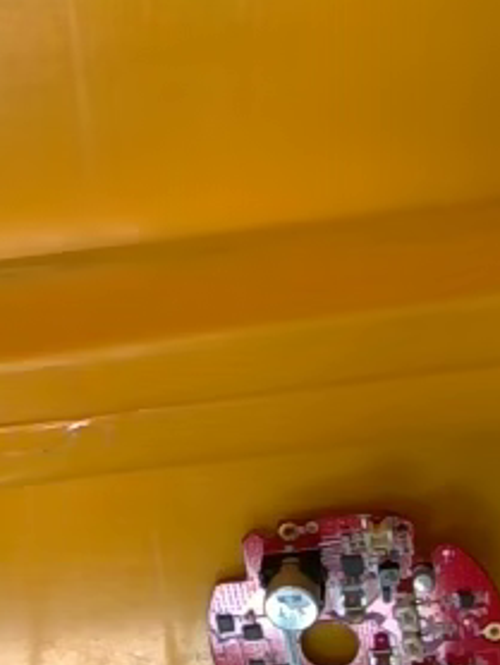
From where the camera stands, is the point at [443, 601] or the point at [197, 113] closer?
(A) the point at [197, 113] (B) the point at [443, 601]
A
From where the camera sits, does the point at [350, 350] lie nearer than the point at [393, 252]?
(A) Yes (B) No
A
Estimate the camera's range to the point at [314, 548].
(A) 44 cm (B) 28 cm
B
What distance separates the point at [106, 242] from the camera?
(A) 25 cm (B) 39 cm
A
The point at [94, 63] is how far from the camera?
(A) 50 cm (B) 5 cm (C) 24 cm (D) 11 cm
C
